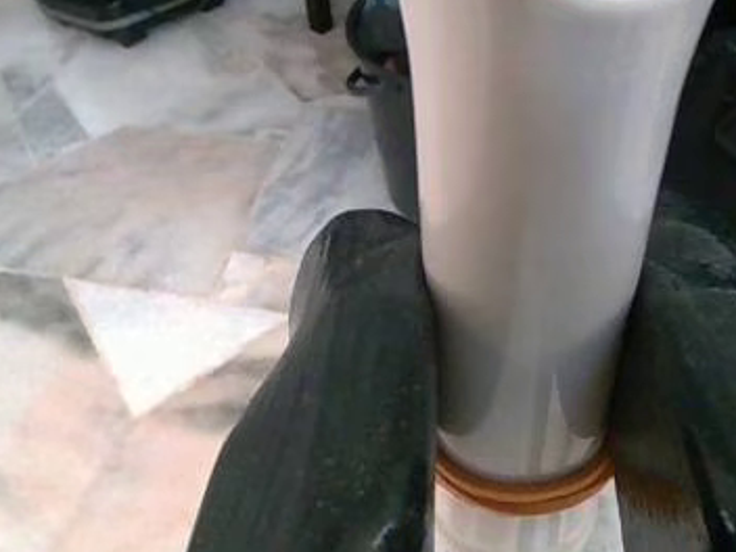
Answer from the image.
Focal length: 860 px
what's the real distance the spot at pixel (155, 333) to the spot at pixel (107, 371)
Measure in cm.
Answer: 7.0 centimeters
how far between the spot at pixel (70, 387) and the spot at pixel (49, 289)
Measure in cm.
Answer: 16.6 centimeters
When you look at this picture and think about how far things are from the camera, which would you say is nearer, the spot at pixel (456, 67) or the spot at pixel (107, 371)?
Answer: the spot at pixel (456, 67)
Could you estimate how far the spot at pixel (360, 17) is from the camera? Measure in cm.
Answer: 103.0 centimeters
